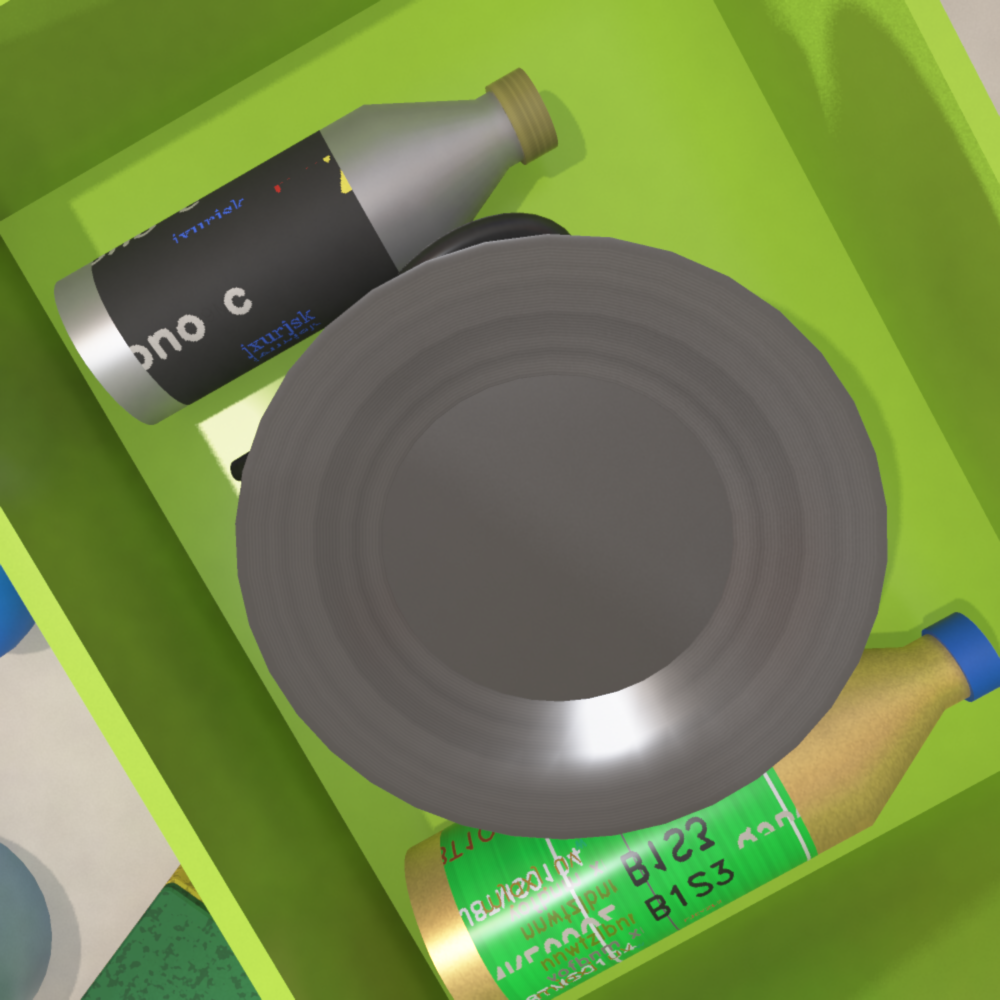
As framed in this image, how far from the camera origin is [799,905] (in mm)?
391

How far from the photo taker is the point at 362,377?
0.288m

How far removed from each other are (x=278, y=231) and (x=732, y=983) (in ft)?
1.022

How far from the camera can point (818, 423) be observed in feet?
0.931

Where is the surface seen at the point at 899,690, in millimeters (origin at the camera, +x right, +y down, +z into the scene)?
(139, 66, 349)

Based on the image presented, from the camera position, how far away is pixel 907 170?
316 millimetres

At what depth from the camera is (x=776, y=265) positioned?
39.1cm

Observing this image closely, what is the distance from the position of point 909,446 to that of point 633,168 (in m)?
0.154

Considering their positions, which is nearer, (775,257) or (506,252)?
(506,252)

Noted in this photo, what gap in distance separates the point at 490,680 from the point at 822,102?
0.745 feet

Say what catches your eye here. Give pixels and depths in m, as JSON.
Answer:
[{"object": "plate", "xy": [561, 536], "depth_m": 0.313}]

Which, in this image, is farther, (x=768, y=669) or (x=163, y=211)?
(x=163, y=211)

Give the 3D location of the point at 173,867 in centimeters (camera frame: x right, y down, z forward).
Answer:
(-13.3, 15.0, 41.0)

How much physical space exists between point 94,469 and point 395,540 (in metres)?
0.120

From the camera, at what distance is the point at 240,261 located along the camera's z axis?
0.332 m

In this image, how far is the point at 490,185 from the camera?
354 millimetres

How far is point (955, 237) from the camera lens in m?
0.310
